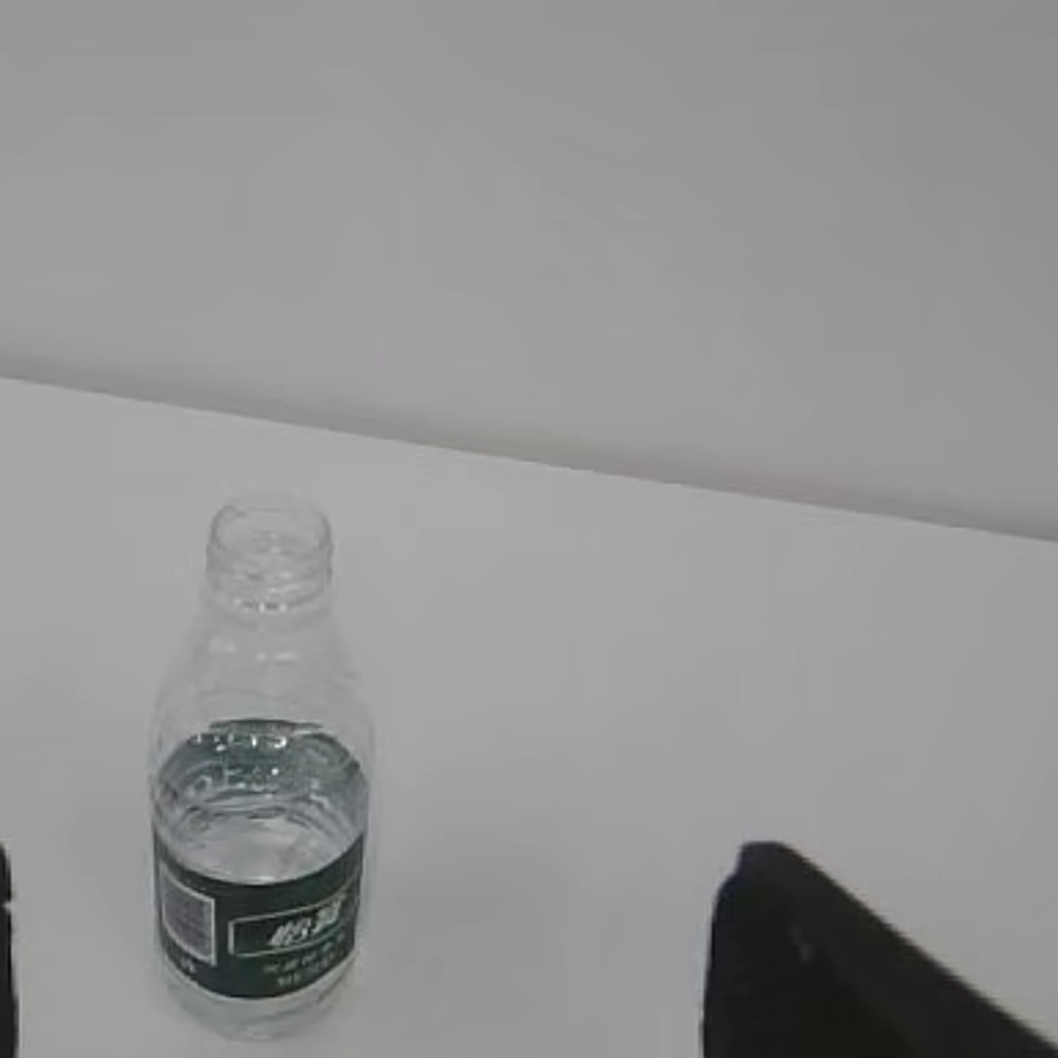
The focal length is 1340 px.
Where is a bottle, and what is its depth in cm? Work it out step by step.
Location: (262, 743)
Edge pixels: (149, 766), (369, 766)
Size in the image = 369 - 149 = 220 px
Real size: about 5.8 cm
Depth = focal length * real size / size in the image = 1340 * 5.8 / 220 = 35.3 cm
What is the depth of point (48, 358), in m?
0.68
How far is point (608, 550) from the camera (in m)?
0.59
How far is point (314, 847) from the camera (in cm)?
35.3
